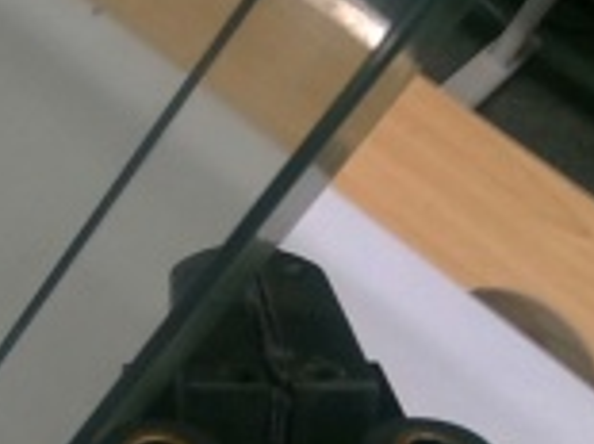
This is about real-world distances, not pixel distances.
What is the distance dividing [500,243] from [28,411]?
0.541 ft

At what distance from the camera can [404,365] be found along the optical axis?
200 mm

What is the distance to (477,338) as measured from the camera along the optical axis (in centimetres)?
21.4

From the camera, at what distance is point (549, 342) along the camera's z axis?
25.1 cm

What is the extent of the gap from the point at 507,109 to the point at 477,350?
137.9 centimetres

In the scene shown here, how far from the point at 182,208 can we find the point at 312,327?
0.382 ft

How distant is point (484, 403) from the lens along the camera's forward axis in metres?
0.202

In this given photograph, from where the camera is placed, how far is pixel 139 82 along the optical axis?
0.226 m

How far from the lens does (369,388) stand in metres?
0.081

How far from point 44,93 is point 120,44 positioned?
32 millimetres

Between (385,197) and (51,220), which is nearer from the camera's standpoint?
(51,220)

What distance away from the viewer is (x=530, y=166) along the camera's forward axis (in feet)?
0.990

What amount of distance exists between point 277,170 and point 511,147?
112 millimetres

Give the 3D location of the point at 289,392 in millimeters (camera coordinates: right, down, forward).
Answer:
(-1, 16, 80)

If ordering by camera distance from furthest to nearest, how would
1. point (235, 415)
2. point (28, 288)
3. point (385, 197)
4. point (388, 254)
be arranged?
1. point (385, 197)
2. point (388, 254)
3. point (28, 288)
4. point (235, 415)

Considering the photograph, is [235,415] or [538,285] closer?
[235,415]

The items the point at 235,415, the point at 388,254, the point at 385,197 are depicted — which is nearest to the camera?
the point at 235,415

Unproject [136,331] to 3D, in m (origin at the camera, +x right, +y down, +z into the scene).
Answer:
(-0.035, 0.024, 0.177)

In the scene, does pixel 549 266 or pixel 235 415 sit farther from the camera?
pixel 549 266

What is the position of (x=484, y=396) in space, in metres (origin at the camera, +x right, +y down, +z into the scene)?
(0.043, 0.041, 0.203)

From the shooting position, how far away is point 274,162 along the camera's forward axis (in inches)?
8.90

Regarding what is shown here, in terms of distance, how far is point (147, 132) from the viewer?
216 millimetres
